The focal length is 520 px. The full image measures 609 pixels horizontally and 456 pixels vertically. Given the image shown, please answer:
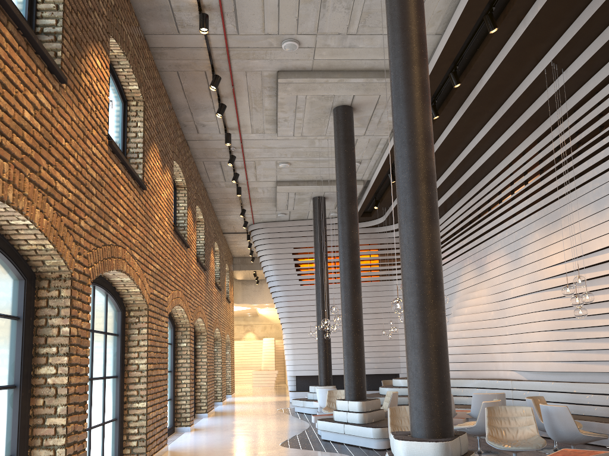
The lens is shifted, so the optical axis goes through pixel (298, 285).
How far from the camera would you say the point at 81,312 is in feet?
16.2

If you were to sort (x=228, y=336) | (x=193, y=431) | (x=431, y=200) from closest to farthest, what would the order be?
(x=431, y=200) → (x=193, y=431) → (x=228, y=336)

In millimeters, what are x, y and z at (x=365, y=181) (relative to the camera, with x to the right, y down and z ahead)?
(1808, -2788, 14138)

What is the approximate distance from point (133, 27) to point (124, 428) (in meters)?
5.45

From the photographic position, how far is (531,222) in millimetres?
9626

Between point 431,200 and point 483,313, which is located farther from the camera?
point 483,313

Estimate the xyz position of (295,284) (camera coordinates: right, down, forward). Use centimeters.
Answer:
(-9, -2, 1777)

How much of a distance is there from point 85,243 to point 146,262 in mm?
2418

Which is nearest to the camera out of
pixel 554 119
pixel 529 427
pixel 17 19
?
pixel 17 19

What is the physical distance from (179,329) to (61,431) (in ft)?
22.2

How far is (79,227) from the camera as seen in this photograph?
4.95m

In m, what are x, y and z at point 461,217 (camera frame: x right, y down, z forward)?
(4.20, -1.72, 13.47)

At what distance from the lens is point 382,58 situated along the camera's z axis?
8.37m

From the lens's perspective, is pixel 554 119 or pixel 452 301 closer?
pixel 554 119

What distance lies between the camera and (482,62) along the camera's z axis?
820 cm

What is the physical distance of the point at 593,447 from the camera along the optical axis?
7.81 m

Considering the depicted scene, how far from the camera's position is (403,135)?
4.90m

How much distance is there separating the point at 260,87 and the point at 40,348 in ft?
20.6

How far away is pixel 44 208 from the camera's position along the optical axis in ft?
13.6

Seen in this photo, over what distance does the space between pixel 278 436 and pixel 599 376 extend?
557 cm

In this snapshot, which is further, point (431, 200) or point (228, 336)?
point (228, 336)

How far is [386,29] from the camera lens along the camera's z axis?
7642 mm

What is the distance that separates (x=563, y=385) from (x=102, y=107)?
27.1 ft
